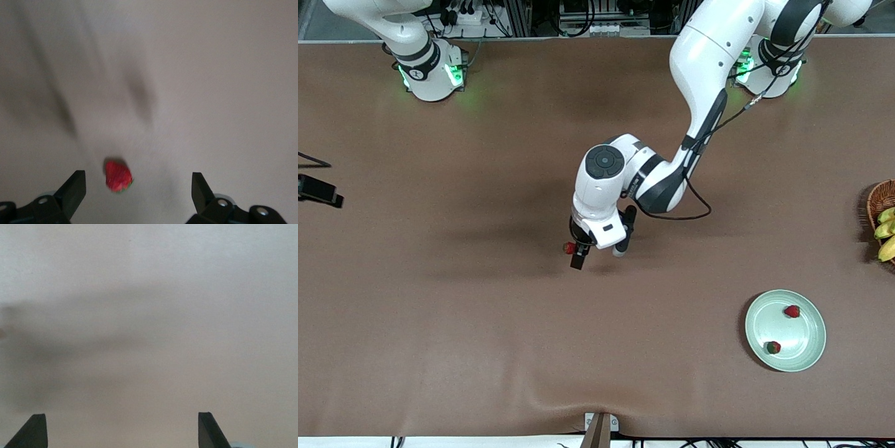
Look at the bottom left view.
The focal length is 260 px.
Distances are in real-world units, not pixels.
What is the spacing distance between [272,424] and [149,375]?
0.310 m

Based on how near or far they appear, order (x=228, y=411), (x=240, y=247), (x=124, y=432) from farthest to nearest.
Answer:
(x=124, y=432)
(x=228, y=411)
(x=240, y=247)

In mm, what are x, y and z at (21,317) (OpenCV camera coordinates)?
(-303, -44, 596)

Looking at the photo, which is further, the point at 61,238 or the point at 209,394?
the point at 209,394

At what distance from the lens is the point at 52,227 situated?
1.742 ft

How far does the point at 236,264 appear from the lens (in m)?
0.523

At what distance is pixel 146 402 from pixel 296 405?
342 mm

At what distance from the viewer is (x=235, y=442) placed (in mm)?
637

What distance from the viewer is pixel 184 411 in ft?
2.067

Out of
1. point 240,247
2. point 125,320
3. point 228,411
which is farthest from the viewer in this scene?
point 228,411

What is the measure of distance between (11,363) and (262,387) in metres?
0.606

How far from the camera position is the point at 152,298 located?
55.8 cm

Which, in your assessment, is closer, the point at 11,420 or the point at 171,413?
the point at 171,413

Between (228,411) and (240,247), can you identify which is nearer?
(240,247)

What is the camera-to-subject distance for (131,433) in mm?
661

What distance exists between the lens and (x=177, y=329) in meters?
0.573

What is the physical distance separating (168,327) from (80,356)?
0.220 metres

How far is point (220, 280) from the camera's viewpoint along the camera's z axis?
1.756 feet

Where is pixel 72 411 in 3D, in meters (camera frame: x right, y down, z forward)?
(-0.195, 0.193, 0.658)

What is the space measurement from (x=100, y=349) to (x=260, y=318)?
36.1cm

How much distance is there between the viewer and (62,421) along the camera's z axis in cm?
66.9

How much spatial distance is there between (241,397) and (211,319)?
0.198m

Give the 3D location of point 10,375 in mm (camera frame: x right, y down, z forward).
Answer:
(-353, 100, 642)
